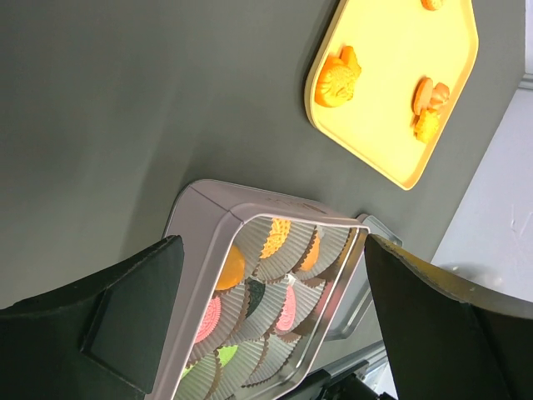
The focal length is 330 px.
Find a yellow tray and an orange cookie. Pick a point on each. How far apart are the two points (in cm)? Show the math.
Yellow tray: pixel (404, 43), depth ≈ 32.7 cm
Orange cookie: pixel (425, 91), depth ≈ 38.7 cm
Gap across the image ≈ 5.7 cm
Depth gap = 38.7 - 32.7 = 6.0 cm
Straight-line distance = √(gap across the image² + depth gap²) = √(5.7² + 6.0²) = 8.3 cm
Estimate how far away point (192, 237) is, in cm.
19.2
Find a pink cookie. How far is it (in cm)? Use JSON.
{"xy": [287, 317], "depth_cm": 30.9}
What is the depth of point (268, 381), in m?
0.320
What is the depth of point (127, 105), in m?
0.167
